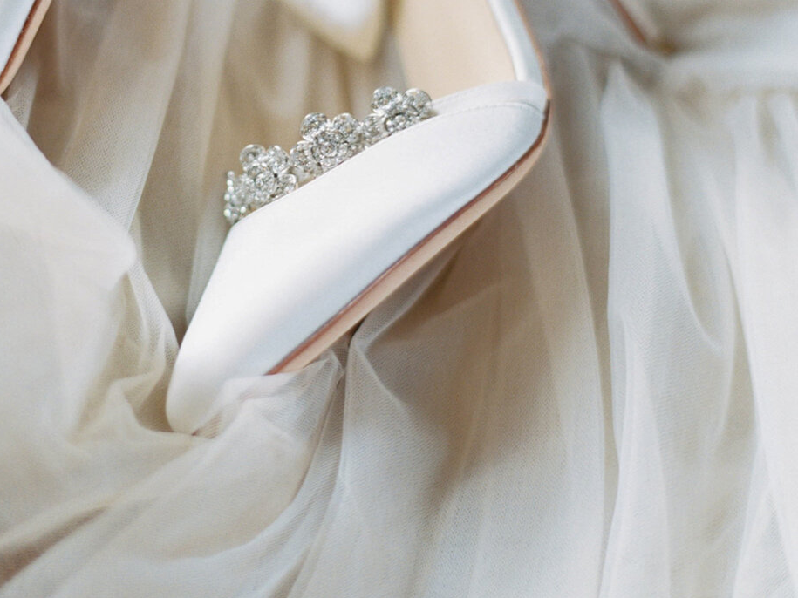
- viewer distance to the crystal flower cluster located at <318, 151> (centimetres): 38.4
